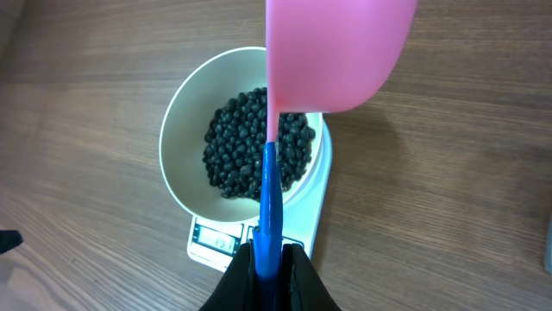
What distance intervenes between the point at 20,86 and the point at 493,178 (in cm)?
86.6

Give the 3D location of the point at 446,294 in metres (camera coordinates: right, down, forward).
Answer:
(0.158, 0.127, 0.252)

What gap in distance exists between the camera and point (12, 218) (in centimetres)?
52.6

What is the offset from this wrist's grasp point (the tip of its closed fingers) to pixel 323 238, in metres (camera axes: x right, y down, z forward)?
(0.054, 0.056, 0.209)

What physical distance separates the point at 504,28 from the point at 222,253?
38.3 centimetres

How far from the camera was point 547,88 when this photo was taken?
256 mm

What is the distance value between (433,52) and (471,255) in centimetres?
20.8

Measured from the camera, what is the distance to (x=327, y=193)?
312 millimetres

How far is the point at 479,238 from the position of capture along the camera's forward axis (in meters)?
0.25

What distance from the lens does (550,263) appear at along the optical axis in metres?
0.22

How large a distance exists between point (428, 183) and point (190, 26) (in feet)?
1.35

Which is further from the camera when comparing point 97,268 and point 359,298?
point 97,268

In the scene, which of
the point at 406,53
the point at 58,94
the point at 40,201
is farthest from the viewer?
the point at 58,94

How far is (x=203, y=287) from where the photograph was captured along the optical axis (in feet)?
1.14

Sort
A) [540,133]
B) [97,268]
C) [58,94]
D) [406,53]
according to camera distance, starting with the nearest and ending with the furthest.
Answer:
[540,133] < [406,53] < [97,268] < [58,94]

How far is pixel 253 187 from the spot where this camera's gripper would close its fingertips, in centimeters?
19.2

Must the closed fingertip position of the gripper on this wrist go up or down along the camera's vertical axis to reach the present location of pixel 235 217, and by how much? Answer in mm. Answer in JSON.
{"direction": "down", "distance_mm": 21}

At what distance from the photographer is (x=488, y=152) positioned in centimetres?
26.3

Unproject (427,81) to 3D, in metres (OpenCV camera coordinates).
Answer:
(0.165, -0.078, 0.297)

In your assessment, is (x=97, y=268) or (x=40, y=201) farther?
(x=40, y=201)

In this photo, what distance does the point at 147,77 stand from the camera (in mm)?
464

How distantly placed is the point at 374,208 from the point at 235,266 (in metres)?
0.25

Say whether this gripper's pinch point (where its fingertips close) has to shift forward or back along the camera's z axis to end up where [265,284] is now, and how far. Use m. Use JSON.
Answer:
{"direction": "back", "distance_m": 0.020}

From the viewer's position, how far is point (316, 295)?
62 mm

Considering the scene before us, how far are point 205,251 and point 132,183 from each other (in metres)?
0.18

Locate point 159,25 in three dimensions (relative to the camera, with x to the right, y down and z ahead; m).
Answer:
(-0.196, -0.224, 0.481)
